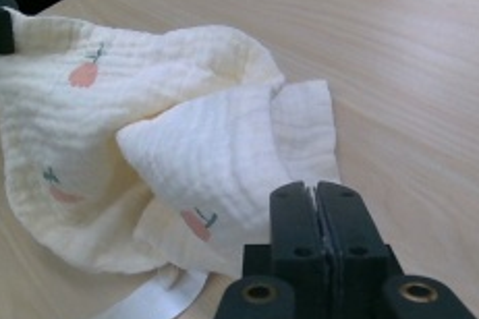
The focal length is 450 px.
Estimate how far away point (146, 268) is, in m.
0.232
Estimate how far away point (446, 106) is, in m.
0.264
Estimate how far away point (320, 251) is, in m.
0.079
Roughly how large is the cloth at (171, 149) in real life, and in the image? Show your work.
Physical span ≈ 17.2 cm
Edge pixels: (3, 138), (334, 161)
Span in the image = √((334 - 3)² + (161 - 138)²) = 332 px
